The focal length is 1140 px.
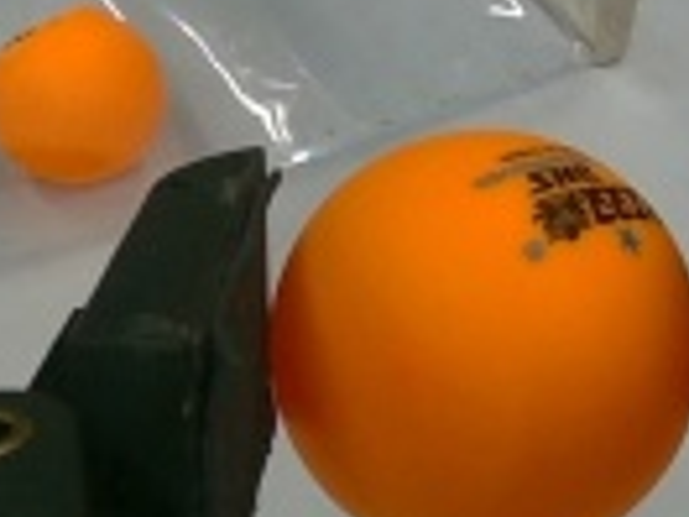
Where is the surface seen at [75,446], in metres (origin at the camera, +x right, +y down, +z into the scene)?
(-0.015, 0.011, 0.067)

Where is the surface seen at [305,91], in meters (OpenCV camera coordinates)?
(-0.010, -0.044, 0.293)

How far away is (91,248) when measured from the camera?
26.0cm

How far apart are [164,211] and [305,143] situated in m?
0.20

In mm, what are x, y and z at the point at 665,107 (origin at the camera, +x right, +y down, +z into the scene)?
(88, -42, 306)

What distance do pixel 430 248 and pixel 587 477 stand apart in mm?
20

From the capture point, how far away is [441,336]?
7.9 centimetres

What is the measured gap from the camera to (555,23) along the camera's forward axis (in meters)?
0.32

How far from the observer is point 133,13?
0.30 metres

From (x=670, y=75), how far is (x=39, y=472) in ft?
0.91

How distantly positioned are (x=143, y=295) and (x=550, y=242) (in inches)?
1.10

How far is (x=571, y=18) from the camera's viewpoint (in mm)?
316

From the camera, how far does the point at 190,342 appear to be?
0.232ft

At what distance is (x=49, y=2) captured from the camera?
0.979 feet

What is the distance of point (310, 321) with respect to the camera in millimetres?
87

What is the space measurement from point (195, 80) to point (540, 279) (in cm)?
22.4

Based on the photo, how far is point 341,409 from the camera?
8.4 centimetres
